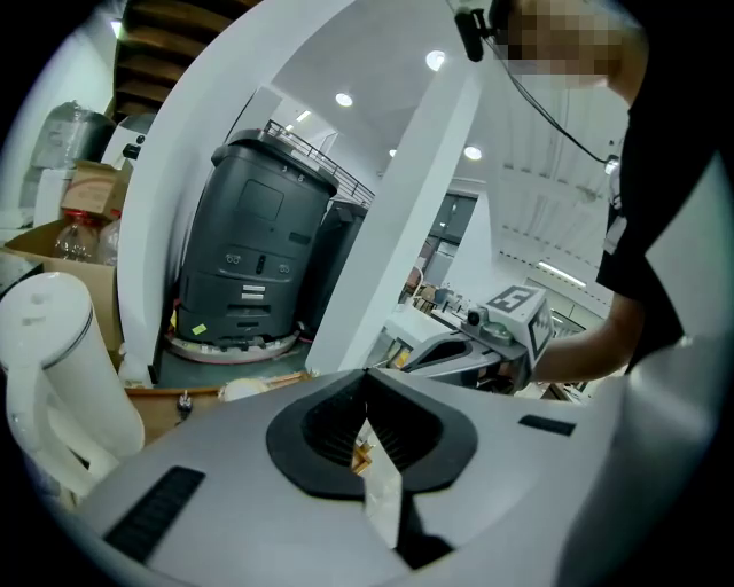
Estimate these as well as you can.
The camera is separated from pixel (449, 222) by 595.0 centimetres.
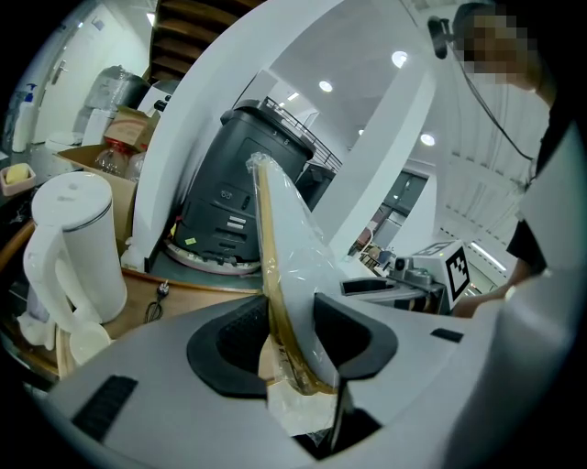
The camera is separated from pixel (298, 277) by 10.2 centimetres.
